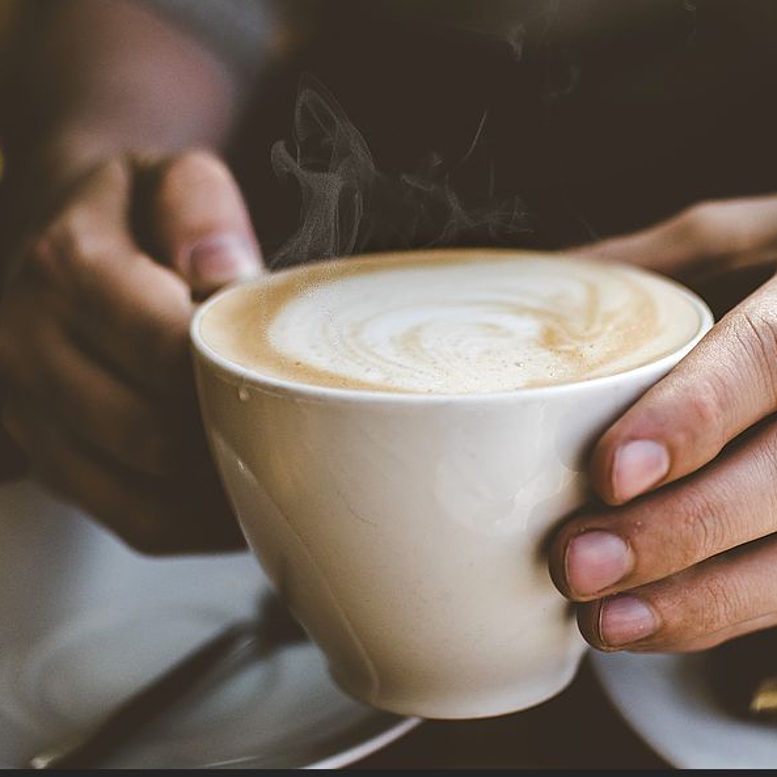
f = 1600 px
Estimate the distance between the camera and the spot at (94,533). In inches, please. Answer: 17.0 inches.
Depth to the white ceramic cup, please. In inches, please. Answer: 12.5 inches.
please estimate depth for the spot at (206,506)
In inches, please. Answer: 16.2 inches.
